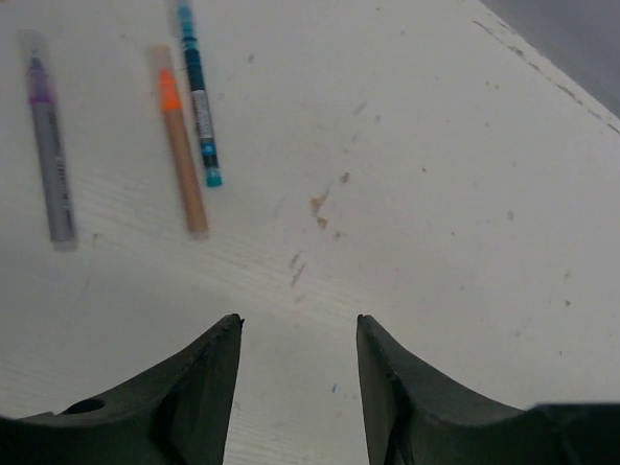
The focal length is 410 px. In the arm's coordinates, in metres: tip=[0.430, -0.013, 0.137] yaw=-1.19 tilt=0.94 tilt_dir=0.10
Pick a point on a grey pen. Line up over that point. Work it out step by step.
Grey pen: at (46, 150)
Where the gripper would land: (237, 300)
Error right in the picture ~ -0.108 m
Error up in the picture ~ 0.084 m
Picture right, in the arm's axes = (cos(yaw), sin(yaw)) = (cos(-1.19), sin(-1.19)) = (0.372, -0.928)
Picture up, in the arm's axes = (-sin(yaw), cos(yaw)) = (0.928, 0.372)
Move = error right * picture right + error up * picture up = -0.108 * (0.372, -0.928) + 0.084 * (0.928, 0.372) = (0.038, 0.131) m
Goal = tip + move = (0.430, -0.013) + (0.038, 0.131) = (0.468, 0.118) m
Distance to move = sqrt(0.038**2 + 0.131**2) = 0.136 m
Lined up before moving (within 0.02 m)? 0.136 >= 0.02, so no
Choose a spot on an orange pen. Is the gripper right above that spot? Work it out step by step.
Orange pen: at (179, 150)
Where the gripper would land: (237, 300)
Error right in the picture ~ -0.039 m
Error up in the picture ~ 0.092 m
Picture right, in the arm's axes = (cos(yaw), sin(yaw)) = (cos(-1.19), sin(-1.19)) = (0.372, -0.928)
Picture up, in the arm's axes = (-sin(yaw), cos(yaw)) = (0.928, 0.372)
Move = error right * picture right + error up * picture up = -0.039 * (0.372, -0.928) + 0.092 * (0.928, 0.372) = (0.071, 0.070) m
Goal = tip + move = (0.430, -0.013) + (0.071, 0.070) = (0.501, 0.057) m
Distance to move = sqrt(0.071**2 + 0.070**2) = 0.100 m
Lined up (within 0.02 m)? 0.100 >= 0.02, so no
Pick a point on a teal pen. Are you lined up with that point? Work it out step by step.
Teal pen: at (200, 95)
Where the gripper would land: (237, 300)
Error right in the picture ~ -0.028 m
Error up in the picture ~ 0.127 m
Picture right, in the arm's axes = (cos(yaw), sin(yaw)) = (cos(-1.19), sin(-1.19)) = (0.372, -0.928)
Picture up, in the arm's axes = (-sin(yaw), cos(yaw)) = (0.928, 0.372)
Move = error right * picture right + error up * picture up = -0.028 * (0.372, -0.928) + 0.127 * (0.928, 0.372) = (0.107, 0.073) m
Goal = tip + move = (0.430, -0.013) + (0.107, 0.073) = (0.537, 0.060) m
Distance to move = sqrt(0.107**2 + 0.073**2) = 0.130 m
Lined up (within 0.02 m)? 0.130 >= 0.02, so no
